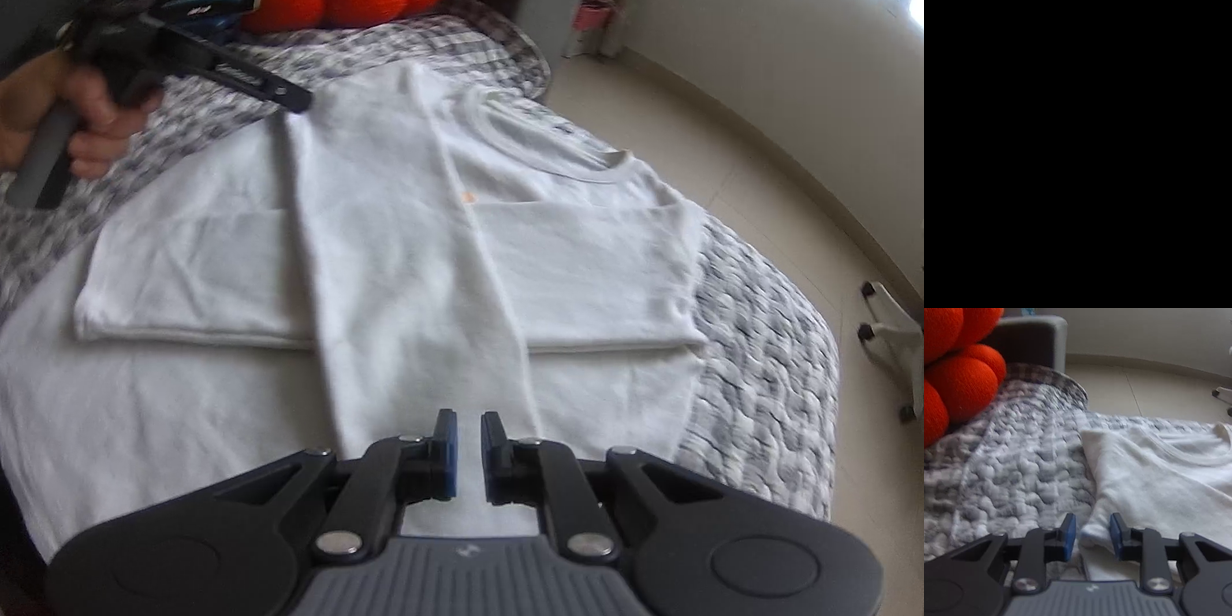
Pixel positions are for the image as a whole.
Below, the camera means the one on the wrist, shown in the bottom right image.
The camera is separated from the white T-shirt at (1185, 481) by 216 mm.
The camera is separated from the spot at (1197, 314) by 1516 mm.
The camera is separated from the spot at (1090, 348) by 1839 mm.
